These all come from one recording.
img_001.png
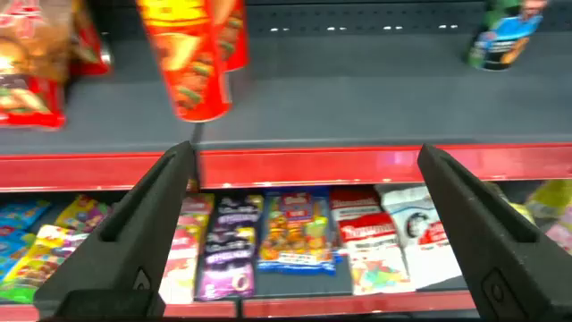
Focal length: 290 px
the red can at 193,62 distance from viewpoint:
29.0 cm
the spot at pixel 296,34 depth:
52.0 cm
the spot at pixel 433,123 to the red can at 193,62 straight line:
26.5 cm
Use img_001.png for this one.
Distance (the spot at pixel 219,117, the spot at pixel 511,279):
31.3 cm
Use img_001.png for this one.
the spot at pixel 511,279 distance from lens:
7.3 cm
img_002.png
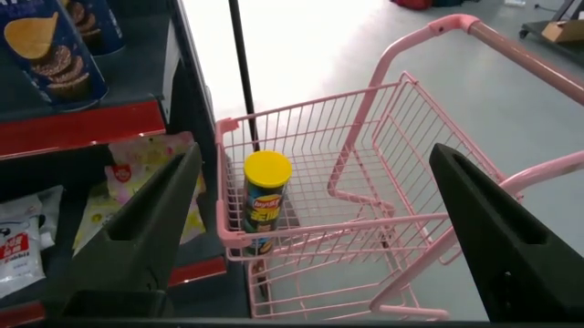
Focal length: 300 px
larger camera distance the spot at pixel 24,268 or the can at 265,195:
The spot at pixel 24,268
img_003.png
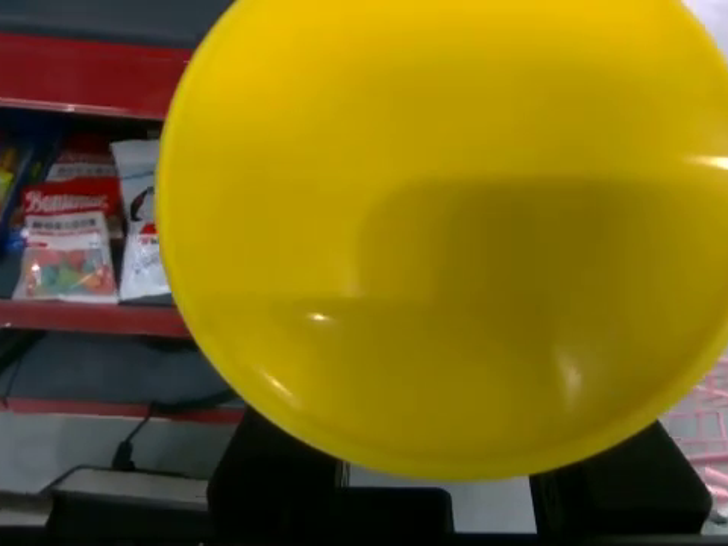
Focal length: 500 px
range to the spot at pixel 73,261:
66.0 cm
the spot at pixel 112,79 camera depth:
28.8 cm
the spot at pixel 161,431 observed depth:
105.0 cm
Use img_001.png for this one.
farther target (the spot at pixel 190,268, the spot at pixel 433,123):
The spot at pixel 190,268
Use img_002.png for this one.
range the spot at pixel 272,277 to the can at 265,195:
77.9 cm
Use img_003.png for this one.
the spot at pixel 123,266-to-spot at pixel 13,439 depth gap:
36.8 cm
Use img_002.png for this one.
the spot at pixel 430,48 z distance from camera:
242.0 cm
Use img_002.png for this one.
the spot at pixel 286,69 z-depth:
220.1 cm
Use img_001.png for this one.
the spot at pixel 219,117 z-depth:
34.3 cm
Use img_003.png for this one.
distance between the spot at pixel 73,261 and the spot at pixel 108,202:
8.8 cm
